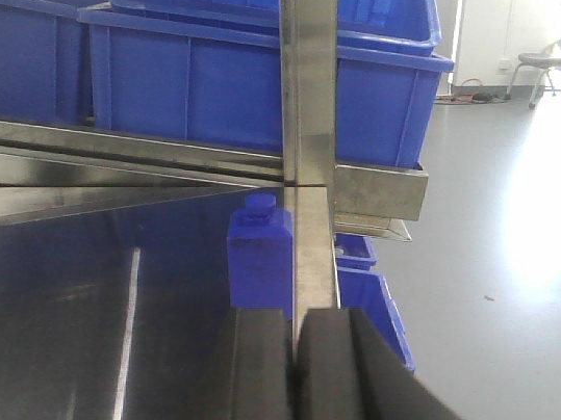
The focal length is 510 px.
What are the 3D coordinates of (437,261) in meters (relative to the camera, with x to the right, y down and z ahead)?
(0.658, 0.216, 2.131)

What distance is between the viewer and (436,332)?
5.518 ft

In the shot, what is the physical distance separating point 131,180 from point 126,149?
4.8cm

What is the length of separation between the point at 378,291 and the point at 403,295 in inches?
28.87

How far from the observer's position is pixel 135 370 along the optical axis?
0.330 metres

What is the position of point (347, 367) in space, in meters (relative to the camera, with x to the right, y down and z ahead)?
(0.012, 0.029, 0.095)

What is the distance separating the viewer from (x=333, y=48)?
0.570 metres

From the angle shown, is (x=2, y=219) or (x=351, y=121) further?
(x=351, y=121)

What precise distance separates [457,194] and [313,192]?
243.4 centimetres

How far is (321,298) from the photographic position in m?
0.399

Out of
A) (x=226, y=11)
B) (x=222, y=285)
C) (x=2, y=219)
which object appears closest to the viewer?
(x=222, y=285)

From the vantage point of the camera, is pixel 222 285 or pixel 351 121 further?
pixel 351 121

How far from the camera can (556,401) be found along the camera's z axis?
1383mm

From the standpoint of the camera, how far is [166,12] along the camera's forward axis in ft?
2.080

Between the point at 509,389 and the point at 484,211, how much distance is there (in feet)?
4.446

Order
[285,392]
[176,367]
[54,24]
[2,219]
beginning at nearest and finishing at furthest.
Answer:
[285,392] → [176,367] → [2,219] → [54,24]

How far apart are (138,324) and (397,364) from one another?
313 millimetres

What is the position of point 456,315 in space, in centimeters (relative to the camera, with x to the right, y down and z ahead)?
(61.0, 36.7, 177.1)

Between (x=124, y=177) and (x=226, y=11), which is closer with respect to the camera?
(x=124, y=177)

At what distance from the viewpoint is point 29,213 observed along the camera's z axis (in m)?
0.576

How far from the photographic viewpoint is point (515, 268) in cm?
205.7

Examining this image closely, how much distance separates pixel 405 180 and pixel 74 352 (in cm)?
46.6

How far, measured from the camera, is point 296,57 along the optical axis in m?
0.581
